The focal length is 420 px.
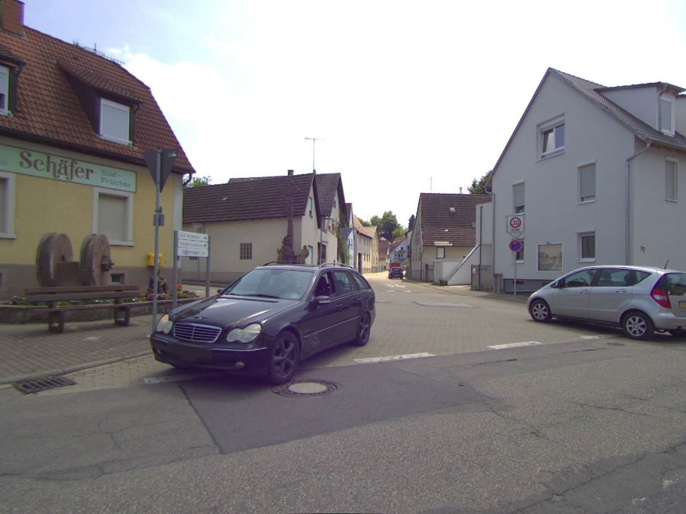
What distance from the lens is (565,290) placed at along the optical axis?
10.9 metres

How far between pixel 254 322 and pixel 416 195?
45233mm

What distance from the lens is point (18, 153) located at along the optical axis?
12.4m

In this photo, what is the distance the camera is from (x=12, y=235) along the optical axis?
12.2 metres

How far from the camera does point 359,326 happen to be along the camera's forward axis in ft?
25.2

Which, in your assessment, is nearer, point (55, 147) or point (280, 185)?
point (55, 147)

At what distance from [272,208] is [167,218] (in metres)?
9.34

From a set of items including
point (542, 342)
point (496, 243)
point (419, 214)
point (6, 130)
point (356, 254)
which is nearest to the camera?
point (542, 342)

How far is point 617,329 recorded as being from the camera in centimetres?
1025

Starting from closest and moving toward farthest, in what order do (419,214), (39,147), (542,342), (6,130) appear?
(542,342), (6,130), (39,147), (419,214)

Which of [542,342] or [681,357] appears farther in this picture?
[542,342]

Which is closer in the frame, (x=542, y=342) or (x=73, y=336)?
(x=73, y=336)

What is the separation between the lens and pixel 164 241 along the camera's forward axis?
16048 millimetres

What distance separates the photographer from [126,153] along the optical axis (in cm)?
1448

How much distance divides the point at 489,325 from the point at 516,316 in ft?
7.61

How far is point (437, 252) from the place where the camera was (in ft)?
145

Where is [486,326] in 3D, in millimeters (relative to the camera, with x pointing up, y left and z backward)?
(-1566, -3365, -9892)

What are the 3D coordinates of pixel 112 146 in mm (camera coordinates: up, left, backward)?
(3575, 7762, -14185)

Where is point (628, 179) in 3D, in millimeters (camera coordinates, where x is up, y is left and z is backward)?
(3091, -11858, -17643)

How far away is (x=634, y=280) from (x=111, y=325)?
1110 centimetres

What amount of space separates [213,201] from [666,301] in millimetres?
25657

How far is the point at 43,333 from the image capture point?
7.13m

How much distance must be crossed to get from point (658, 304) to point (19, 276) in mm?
16488
